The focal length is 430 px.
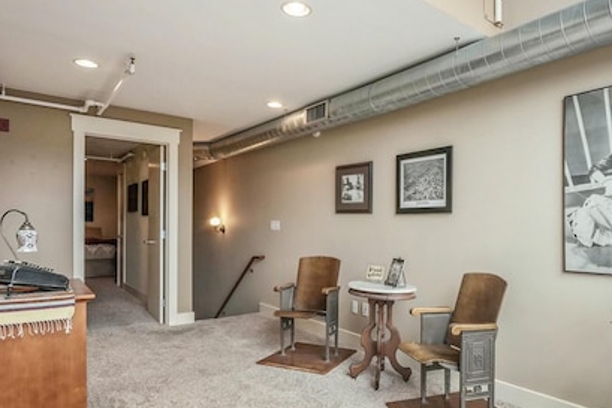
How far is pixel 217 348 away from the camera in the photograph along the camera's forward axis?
4.17 m

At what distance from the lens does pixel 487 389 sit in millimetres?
2412

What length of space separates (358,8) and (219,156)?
4176mm

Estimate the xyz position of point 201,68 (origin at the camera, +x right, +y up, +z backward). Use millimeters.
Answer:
(-809, 1077, -3649)

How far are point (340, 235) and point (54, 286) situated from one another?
268 centimetres

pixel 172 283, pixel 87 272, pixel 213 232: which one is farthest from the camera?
pixel 87 272

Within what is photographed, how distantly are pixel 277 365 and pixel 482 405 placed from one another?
169 centimetres

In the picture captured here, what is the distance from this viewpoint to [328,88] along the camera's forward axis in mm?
3991

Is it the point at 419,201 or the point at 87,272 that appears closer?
the point at 419,201

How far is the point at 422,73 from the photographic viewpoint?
3.11m

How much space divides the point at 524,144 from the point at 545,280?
928mm

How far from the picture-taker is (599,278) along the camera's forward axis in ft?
7.63

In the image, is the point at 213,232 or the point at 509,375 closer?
the point at 509,375

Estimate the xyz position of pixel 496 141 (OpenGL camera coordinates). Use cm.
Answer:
(138, 45, -298)

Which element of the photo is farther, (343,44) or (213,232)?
(213,232)

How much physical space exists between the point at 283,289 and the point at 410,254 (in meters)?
1.22

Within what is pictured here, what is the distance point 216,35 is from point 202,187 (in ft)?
16.8

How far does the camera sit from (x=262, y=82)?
3907 mm

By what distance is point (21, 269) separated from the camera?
2.51 meters

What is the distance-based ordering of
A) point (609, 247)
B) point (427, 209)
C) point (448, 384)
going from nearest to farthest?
point (609, 247)
point (448, 384)
point (427, 209)

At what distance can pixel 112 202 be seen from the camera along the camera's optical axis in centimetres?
1005

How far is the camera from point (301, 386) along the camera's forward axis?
125 inches

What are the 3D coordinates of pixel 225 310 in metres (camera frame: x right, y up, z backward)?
(-1.23, -1.68, -6.84)
